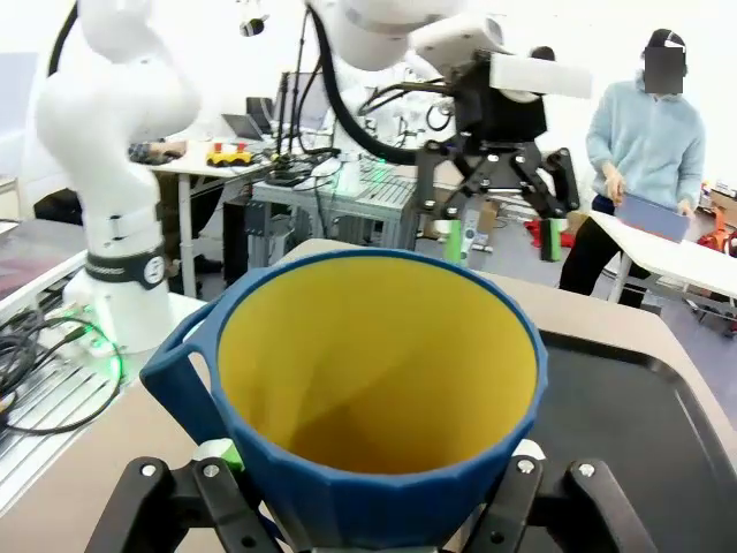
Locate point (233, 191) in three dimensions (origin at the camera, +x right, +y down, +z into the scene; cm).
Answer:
(-81.9, -57.7, 237.5)

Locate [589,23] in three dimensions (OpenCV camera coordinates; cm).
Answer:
(211.5, -254.3, 303.7)

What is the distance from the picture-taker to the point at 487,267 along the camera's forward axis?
299.6 centimetres

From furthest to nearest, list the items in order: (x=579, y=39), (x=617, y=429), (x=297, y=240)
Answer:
(x=579, y=39) → (x=297, y=240) → (x=617, y=429)

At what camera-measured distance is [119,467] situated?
0.754 ft

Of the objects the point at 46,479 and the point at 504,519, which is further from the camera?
the point at 46,479

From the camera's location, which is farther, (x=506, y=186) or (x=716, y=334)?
(x=716, y=334)

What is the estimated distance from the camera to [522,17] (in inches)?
126.23

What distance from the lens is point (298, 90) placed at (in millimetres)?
1975

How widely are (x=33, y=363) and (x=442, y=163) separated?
1.894 feet

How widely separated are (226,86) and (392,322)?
3.91m

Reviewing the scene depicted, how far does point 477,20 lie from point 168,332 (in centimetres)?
55.8

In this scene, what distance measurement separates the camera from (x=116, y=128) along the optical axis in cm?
40.4

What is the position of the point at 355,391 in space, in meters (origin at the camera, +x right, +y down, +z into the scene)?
(-0.005, 0.035, 0.140)

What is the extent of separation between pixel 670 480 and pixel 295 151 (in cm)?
213.5

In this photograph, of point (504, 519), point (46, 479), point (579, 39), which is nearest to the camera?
point (504, 519)

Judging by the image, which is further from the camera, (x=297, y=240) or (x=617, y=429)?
(x=297, y=240)

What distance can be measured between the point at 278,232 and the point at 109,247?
1.38 m

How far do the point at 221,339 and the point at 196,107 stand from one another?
545 mm

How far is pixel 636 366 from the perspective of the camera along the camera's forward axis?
0.42 m

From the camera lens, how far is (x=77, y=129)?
362mm

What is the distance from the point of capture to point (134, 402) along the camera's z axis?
28.8cm

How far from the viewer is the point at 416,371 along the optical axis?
0.13 metres
